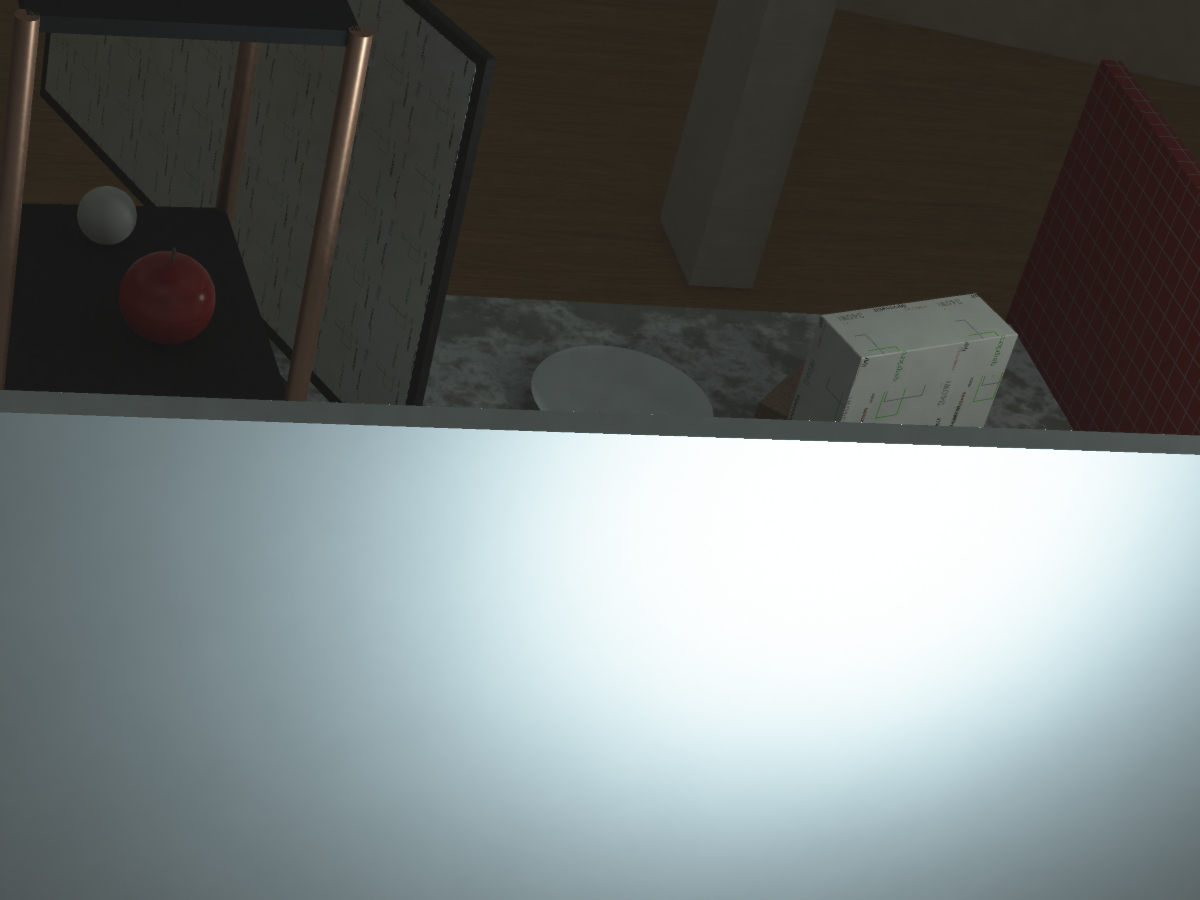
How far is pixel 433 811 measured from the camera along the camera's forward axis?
5.331 feet

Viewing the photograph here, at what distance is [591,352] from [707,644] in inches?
28.45

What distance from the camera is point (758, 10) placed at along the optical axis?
11.597 feet

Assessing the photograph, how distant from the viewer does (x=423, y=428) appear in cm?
143.2

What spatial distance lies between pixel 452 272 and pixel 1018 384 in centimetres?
140.2

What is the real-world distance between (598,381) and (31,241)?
65.2cm

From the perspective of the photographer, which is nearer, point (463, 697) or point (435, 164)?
point (463, 697)

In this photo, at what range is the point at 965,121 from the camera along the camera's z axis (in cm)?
439.5

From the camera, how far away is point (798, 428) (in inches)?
59.46

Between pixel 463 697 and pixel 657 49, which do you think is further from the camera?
pixel 657 49

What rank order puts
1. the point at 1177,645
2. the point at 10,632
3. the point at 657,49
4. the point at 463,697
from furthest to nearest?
1. the point at 657,49
2. the point at 1177,645
3. the point at 463,697
4. the point at 10,632

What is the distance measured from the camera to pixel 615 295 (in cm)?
371.2

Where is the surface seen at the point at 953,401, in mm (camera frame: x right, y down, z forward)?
(288, -40, 2097)

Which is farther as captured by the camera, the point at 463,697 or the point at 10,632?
the point at 463,697

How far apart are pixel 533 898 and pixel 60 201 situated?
212.8 cm

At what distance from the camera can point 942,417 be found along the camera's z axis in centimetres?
210.3

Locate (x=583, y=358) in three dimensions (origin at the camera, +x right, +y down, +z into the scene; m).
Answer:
(-0.015, -0.081, 2.269)

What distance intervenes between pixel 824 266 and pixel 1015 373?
1.489 meters

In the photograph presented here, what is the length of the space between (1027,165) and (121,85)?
2499 millimetres

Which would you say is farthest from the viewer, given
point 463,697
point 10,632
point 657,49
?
point 657,49

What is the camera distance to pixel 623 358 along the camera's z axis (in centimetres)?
228.2

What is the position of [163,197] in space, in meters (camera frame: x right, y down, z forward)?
(-0.351, -0.203, 2.067)

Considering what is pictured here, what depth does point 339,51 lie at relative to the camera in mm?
1816
